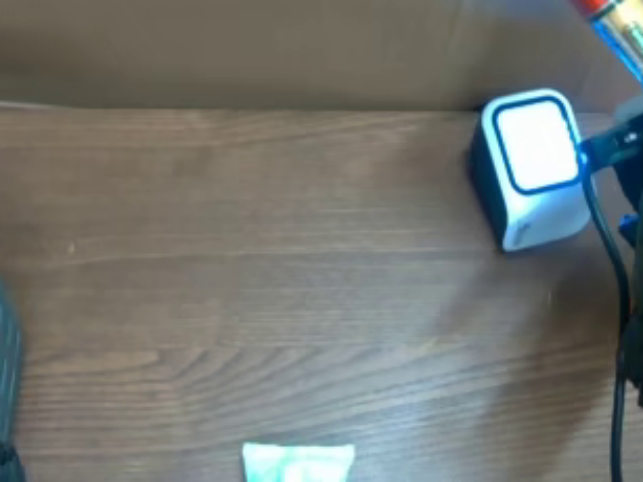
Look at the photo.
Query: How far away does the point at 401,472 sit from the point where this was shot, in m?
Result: The point at 401,472 sits about 0.537 meters away.
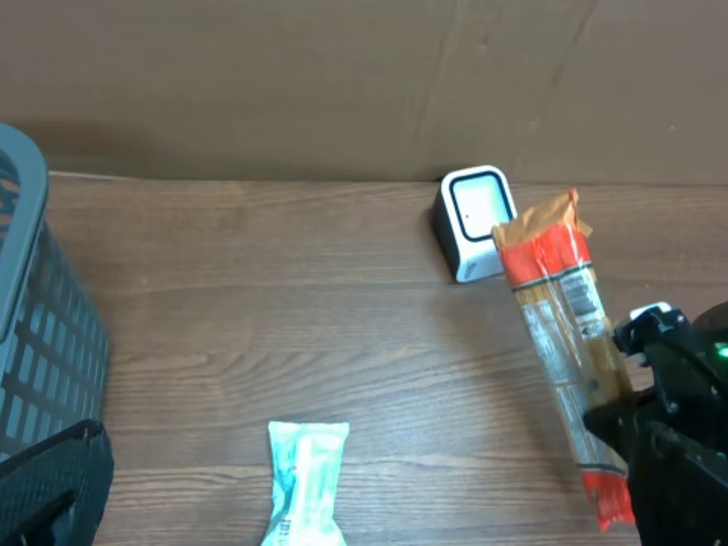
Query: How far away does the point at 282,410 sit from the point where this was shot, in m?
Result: The point at 282,410 sits about 0.548 meters away.
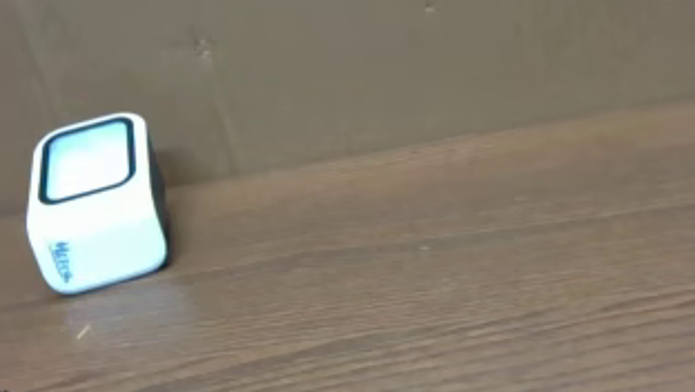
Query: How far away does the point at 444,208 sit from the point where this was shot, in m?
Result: The point at 444,208 sits about 0.534 meters away.
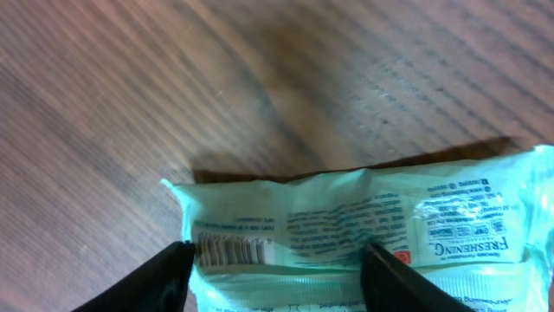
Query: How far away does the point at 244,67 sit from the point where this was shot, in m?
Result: The point at 244,67 sits about 0.105 meters away.
